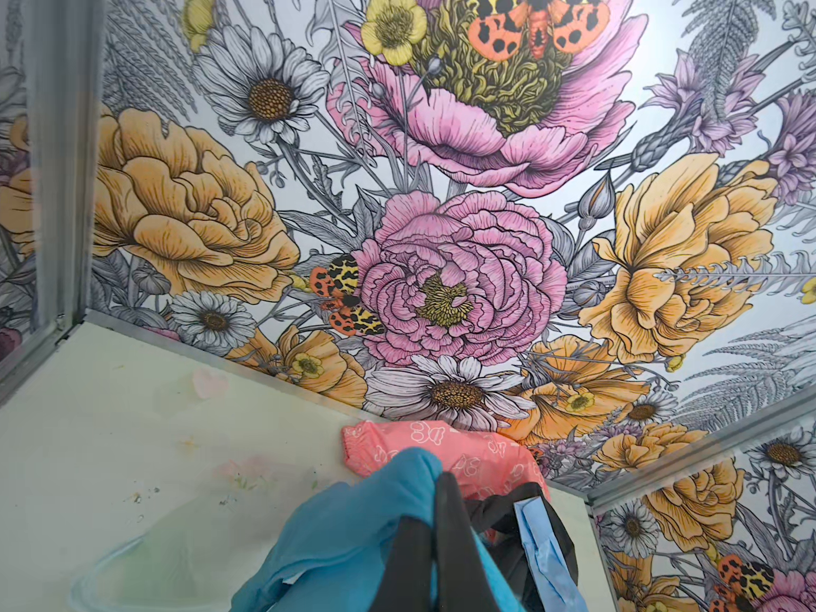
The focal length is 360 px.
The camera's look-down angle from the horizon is 35°.
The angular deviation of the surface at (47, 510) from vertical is 90°.
